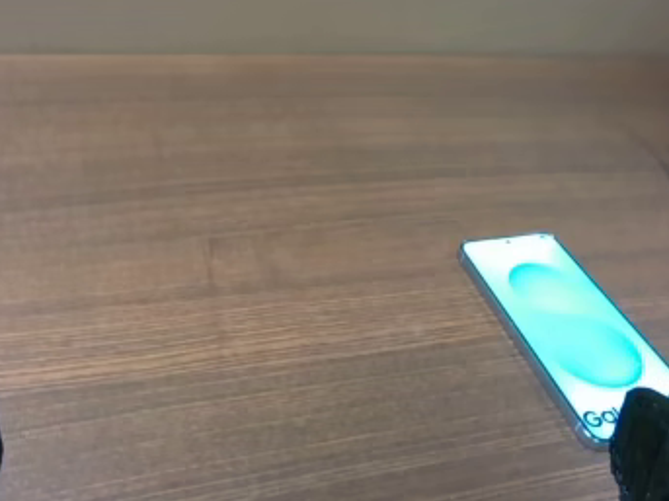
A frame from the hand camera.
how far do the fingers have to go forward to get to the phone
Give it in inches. ~7.4 in
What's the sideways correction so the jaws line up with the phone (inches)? 5.8 in to the right
